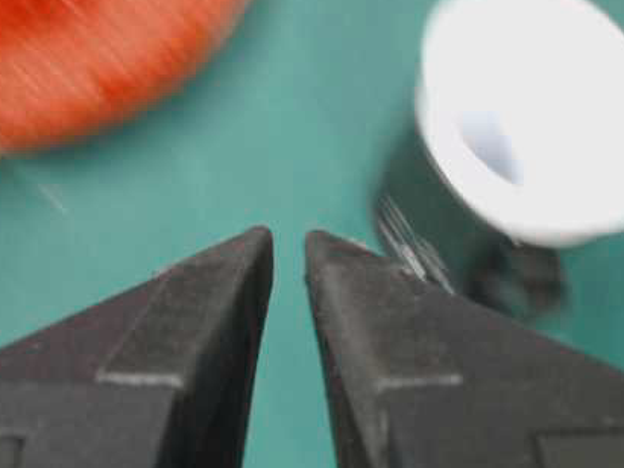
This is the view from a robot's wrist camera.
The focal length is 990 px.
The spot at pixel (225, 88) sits 374 mm from the camera.
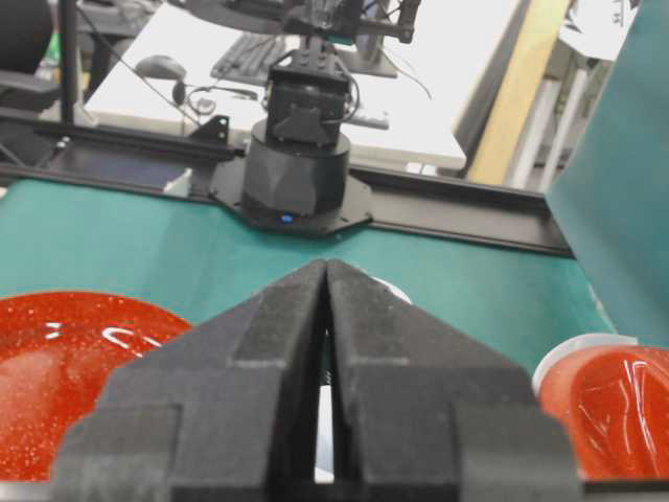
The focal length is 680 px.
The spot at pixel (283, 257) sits 750 mm from the camera.
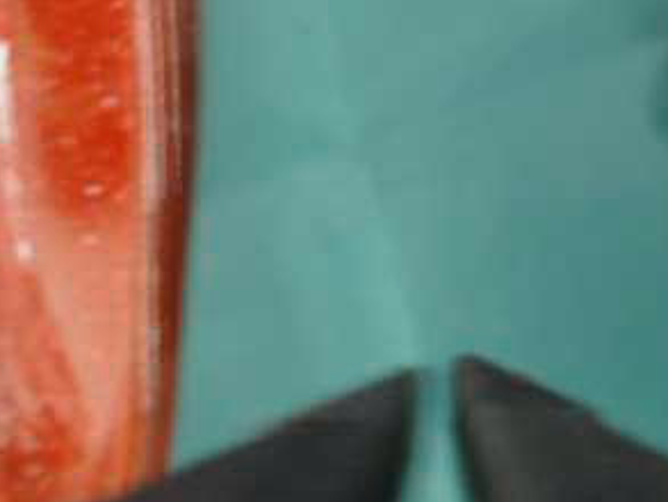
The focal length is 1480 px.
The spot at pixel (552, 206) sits 471 mm from the camera.
